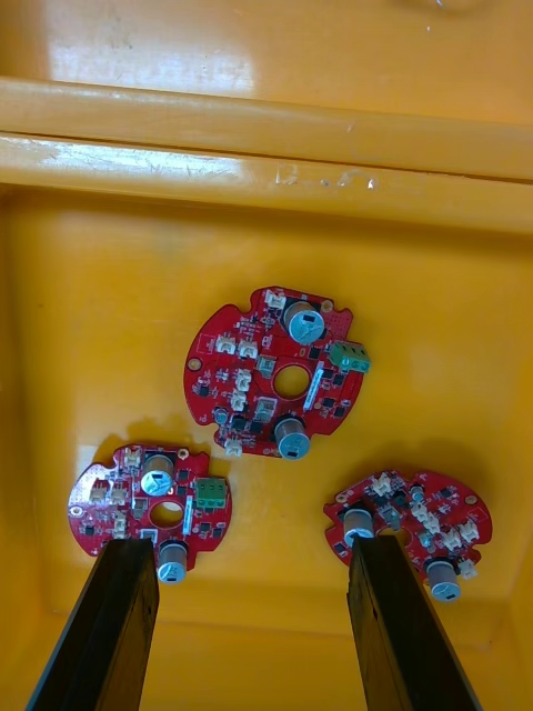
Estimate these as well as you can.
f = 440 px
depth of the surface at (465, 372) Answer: about 226 millimeters
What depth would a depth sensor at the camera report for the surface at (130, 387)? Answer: about 234 millimeters
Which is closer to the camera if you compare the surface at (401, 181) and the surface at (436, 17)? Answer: the surface at (401, 181)
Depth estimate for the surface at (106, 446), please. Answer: about 246 millimeters
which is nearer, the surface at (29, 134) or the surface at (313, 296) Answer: the surface at (29, 134)
